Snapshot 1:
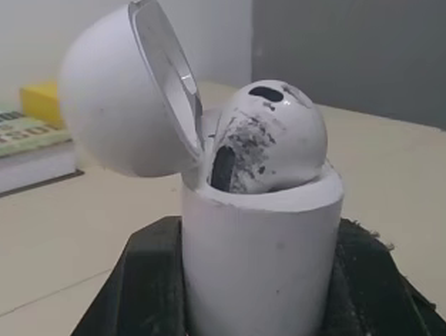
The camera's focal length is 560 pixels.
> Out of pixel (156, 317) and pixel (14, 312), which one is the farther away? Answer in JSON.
{"answer": "pixel (14, 312)"}
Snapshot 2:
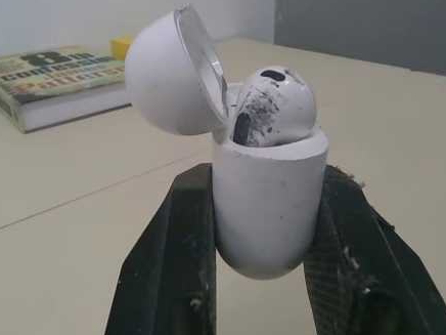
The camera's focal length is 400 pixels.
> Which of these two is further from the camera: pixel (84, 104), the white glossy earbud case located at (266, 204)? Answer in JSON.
{"answer": "pixel (84, 104)"}
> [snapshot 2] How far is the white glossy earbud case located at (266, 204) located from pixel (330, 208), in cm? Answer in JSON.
{"answer_cm": 1.2}
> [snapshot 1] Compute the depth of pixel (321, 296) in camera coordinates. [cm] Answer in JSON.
{"answer_cm": 7.4}
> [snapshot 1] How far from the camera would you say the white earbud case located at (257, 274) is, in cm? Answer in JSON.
{"answer_cm": 6.8}
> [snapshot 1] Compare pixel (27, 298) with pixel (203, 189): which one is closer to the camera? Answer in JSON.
{"answer": "pixel (203, 189)"}
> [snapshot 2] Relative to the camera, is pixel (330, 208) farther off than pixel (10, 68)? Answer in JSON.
{"answer": false}
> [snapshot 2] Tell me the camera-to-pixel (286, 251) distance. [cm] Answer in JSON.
{"answer_cm": 7.3}
